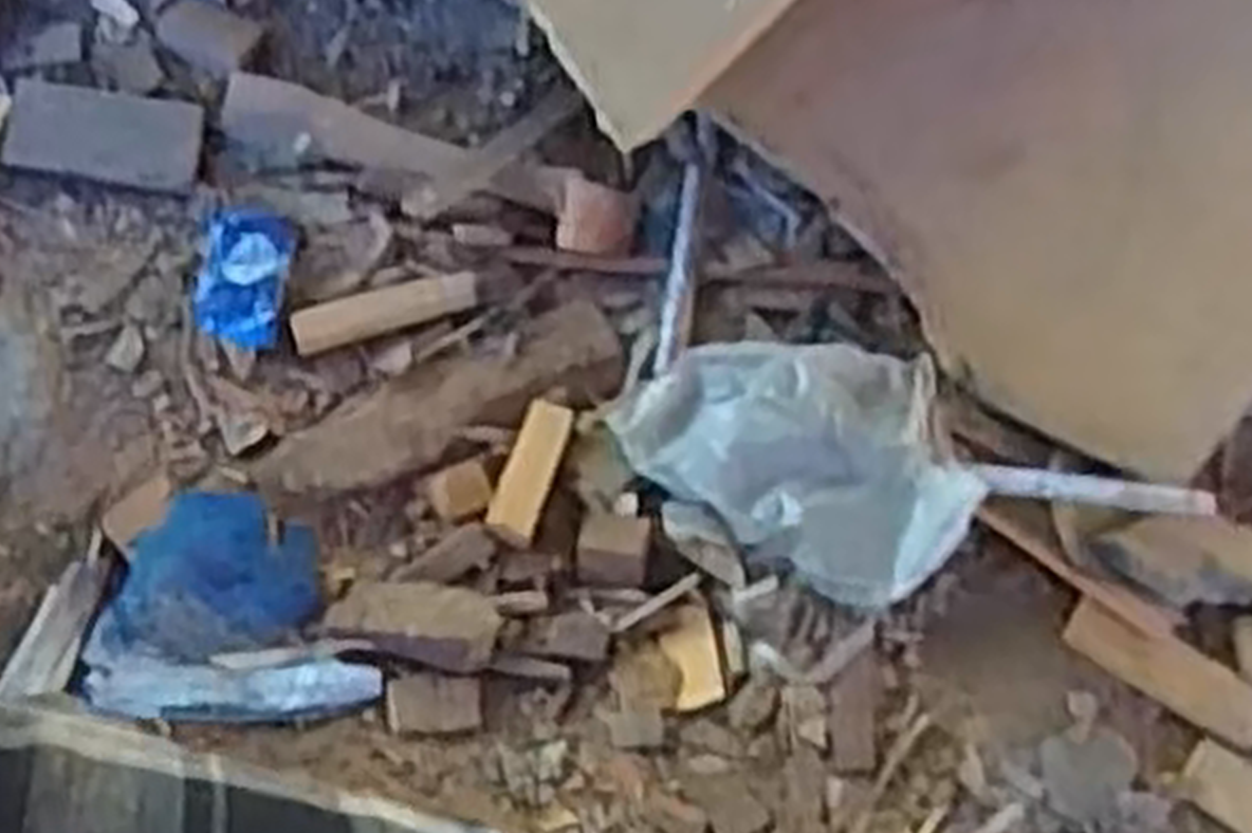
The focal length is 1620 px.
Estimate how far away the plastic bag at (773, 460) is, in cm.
113.1
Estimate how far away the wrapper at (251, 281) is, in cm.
118.7
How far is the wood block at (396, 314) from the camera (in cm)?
118.0
